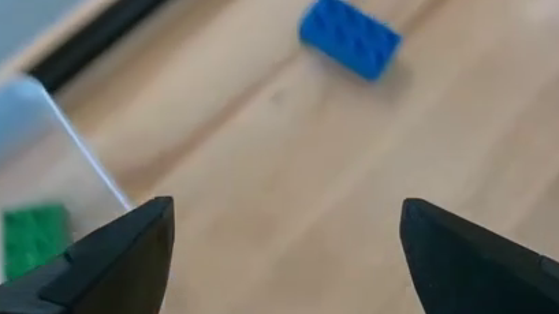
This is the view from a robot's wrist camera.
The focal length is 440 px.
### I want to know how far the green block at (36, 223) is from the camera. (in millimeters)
266 mm

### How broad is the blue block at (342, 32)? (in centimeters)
3.6 cm

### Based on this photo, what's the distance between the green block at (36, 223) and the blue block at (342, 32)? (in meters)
0.229 m

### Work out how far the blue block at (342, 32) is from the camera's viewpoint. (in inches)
11.7 in

